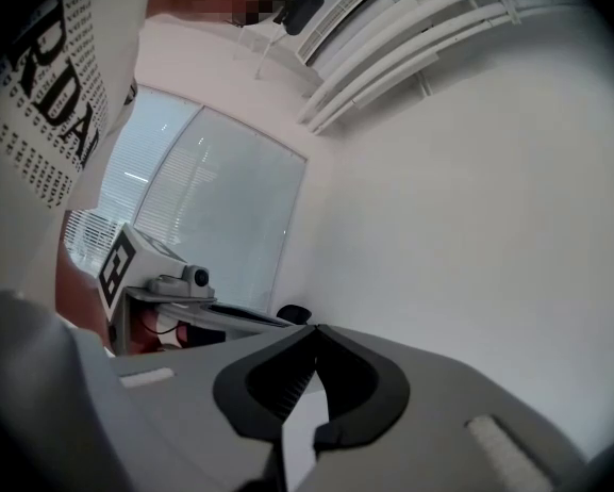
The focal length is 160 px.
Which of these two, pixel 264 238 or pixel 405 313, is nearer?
pixel 405 313

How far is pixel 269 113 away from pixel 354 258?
1889mm

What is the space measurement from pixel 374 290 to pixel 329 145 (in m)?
1.99

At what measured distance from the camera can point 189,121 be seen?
111.2 cm

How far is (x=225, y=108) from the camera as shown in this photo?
1291mm

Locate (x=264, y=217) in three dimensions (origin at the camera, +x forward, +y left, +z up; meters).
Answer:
(1.467, 0.399, 0.263)

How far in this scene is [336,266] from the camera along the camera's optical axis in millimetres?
1325

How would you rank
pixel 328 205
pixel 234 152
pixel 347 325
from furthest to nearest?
pixel 328 205, pixel 234 152, pixel 347 325

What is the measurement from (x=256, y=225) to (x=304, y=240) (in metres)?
0.52

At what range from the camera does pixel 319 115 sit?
1.61 metres

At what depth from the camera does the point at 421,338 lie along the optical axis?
592 mm

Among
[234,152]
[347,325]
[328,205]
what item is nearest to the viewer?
[347,325]

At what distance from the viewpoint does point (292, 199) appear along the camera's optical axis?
64.57 inches

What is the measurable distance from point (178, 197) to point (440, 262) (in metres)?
1.81

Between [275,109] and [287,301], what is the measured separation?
2233 mm

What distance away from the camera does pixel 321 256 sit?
156.7 cm

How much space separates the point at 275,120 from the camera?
5.240 ft

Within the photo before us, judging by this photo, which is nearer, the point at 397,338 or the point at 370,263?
the point at 397,338

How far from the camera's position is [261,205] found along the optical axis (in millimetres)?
1461

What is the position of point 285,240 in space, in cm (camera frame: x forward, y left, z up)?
(156.1, 20.9, 5.7)

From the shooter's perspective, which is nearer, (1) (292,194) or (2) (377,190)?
(2) (377,190)

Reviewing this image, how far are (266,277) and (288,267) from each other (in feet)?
0.79

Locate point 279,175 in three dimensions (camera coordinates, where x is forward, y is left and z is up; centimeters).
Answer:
(158.2, 29.2, 73.6)
